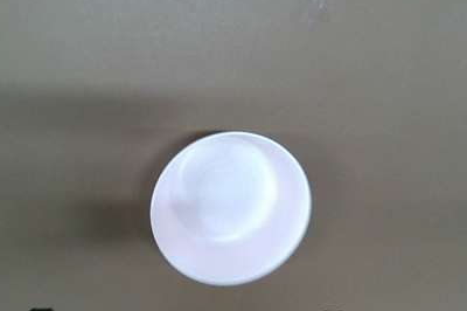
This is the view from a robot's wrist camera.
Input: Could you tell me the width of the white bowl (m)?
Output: 0.127
